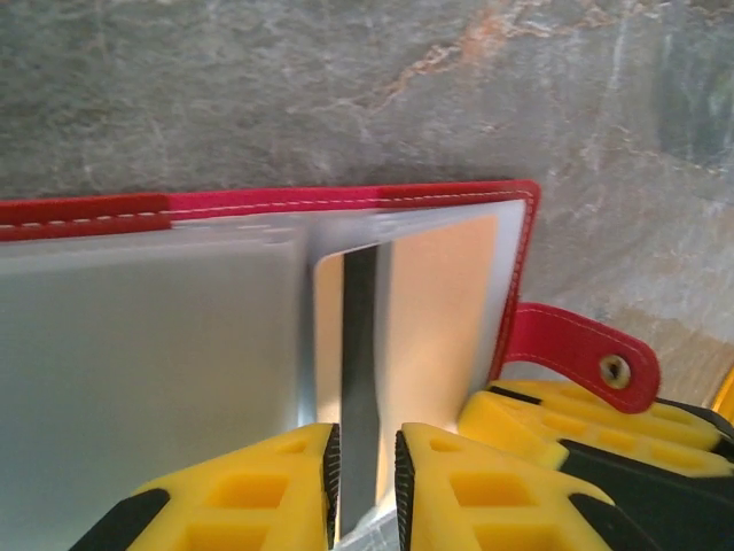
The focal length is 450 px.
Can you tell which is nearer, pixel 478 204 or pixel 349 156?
pixel 349 156

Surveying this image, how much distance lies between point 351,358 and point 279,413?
18mm

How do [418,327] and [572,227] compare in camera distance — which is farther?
[572,227]

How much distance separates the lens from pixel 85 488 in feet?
0.24

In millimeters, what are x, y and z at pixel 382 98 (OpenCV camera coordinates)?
(4, -37, 94)

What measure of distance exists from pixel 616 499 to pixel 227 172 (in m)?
0.10

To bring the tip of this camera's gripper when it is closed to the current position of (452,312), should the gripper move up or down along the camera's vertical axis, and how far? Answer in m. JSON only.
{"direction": "up", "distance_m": 0.026}

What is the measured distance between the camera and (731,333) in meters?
0.36

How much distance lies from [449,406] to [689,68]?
6.19 inches

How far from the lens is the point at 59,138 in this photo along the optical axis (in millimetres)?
64

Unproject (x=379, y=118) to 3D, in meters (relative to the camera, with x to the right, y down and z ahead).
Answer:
(0.004, -0.033, 0.095)

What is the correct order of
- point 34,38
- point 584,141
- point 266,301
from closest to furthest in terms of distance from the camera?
point 34,38 < point 266,301 < point 584,141

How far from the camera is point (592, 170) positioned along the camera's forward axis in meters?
0.15

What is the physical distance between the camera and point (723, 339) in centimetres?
34.9

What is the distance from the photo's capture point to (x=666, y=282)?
231mm

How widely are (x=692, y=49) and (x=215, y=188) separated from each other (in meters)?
0.18

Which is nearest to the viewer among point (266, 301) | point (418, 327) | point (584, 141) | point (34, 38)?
point (34, 38)

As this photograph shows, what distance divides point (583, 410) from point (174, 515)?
113mm

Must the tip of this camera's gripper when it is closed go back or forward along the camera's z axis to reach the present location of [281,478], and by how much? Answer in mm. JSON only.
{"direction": "back", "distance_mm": 25}

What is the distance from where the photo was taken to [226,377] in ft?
0.26

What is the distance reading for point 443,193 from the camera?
0.11 metres

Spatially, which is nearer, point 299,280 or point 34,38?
point 34,38

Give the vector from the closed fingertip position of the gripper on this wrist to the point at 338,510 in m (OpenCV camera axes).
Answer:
(-0.007, 0.025, 0.022)

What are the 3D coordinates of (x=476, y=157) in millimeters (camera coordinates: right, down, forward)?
(30, -31, 116)

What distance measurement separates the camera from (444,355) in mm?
115

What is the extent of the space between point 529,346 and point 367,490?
0.220 ft

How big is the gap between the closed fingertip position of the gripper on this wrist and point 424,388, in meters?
0.03
